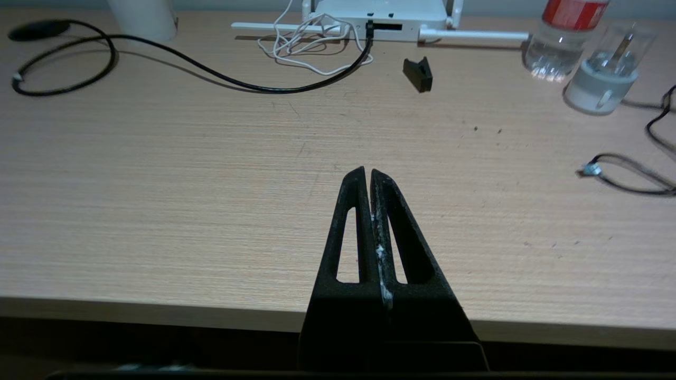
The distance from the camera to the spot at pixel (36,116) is 43.5 centimetres.
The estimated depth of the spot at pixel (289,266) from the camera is 28.0 centimetres.
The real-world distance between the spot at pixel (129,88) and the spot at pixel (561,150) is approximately 55.1 centimetres.
